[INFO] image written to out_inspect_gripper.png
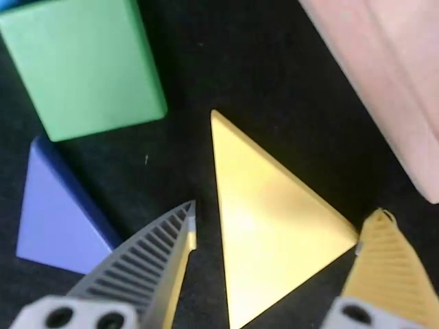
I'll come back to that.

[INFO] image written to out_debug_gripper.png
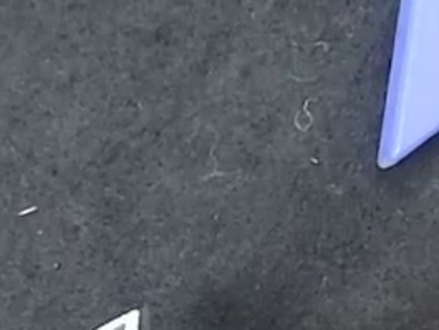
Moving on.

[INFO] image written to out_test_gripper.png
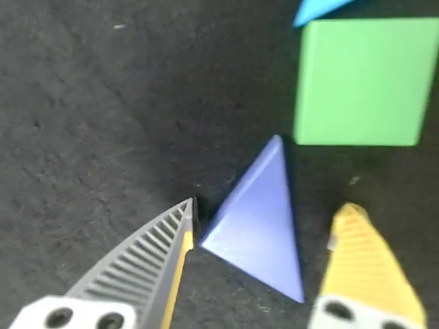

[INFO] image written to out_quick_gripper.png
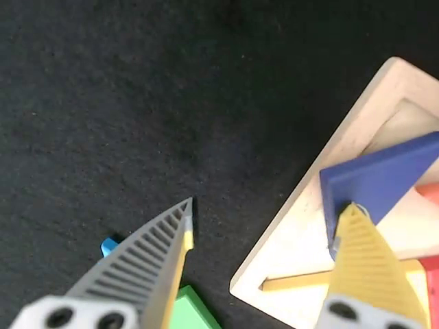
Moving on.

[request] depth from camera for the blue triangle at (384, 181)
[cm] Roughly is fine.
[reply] 11 centimeters
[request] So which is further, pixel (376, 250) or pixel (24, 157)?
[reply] Pixel (24, 157)
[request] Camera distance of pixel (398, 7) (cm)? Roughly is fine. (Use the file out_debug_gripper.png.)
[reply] 14 centimeters
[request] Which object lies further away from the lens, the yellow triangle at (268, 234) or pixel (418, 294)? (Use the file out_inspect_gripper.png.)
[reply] The yellow triangle at (268, 234)
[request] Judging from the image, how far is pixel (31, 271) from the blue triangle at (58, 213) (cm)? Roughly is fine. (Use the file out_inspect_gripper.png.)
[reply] 4 centimeters
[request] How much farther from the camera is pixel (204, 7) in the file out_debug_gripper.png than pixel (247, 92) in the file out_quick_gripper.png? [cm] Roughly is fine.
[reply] 3 centimeters
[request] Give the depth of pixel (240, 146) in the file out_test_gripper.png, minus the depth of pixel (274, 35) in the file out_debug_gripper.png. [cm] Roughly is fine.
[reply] -4 centimeters
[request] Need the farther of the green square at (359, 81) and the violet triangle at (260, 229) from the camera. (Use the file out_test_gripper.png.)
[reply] The violet triangle
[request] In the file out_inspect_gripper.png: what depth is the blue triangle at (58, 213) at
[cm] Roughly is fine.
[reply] 10 centimeters
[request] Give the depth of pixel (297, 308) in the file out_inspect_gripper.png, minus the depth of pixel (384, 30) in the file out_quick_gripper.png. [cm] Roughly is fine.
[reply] 3 centimeters
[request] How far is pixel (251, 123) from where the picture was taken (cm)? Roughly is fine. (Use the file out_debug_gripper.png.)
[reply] 14 centimeters
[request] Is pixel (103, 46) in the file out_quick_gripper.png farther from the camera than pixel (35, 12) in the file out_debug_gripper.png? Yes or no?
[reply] No
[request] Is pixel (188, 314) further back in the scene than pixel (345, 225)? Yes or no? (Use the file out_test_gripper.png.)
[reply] Yes
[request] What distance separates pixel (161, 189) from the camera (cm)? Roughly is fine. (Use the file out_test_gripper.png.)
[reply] 10 centimeters
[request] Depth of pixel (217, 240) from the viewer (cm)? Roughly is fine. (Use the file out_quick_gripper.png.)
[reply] 14 centimeters
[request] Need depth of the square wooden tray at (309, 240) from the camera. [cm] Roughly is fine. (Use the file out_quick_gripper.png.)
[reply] 13 centimeters
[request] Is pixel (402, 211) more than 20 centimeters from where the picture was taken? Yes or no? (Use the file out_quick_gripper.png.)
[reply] No
